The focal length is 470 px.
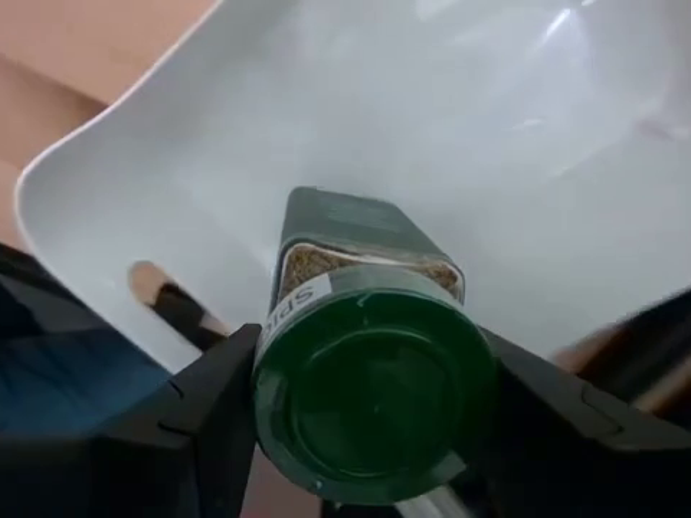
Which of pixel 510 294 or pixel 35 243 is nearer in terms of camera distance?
pixel 35 243

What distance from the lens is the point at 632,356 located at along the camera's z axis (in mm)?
228

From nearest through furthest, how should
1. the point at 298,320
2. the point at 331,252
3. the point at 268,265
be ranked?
the point at 298,320, the point at 331,252, the point at 268,265

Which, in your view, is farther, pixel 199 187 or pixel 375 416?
pixel 199 187

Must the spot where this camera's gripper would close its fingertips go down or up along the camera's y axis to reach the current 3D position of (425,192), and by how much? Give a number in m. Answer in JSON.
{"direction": "up", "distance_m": 0.047}

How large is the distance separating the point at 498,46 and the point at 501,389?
135mm

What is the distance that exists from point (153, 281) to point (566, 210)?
7.57 inches

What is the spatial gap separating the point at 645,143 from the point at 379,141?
103 mm

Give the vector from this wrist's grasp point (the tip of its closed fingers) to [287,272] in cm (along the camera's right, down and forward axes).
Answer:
(-1.7, -1.6, -0.6)

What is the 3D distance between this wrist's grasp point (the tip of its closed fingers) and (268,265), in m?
0.118

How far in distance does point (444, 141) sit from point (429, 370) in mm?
133

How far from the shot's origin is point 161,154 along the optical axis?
192 mm

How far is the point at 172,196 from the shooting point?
0.662 ft

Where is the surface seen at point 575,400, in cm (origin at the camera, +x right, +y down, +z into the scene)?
(3.4, 2.1, 7.1)

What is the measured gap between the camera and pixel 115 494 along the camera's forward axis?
3.7cm

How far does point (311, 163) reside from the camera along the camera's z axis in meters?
0.193

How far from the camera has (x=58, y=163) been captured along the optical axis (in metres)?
0.175

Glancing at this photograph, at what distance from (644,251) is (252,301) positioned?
0.179 meters

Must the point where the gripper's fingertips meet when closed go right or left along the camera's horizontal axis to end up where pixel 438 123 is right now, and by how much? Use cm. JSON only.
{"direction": "right", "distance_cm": 3.2}

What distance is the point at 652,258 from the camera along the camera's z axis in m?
0.211

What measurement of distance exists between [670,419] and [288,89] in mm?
253

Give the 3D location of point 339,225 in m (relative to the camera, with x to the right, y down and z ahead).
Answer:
(-0.002, -0.009, 0.120)

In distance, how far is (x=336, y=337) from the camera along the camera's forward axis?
0.240 ft

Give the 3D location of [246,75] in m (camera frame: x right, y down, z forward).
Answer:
(-0.038, -0.070, 0.177)

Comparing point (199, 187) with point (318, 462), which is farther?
point (199, 187)

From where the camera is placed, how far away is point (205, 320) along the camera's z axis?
9.23 inches

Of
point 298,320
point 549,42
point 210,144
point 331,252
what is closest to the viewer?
point 298,320
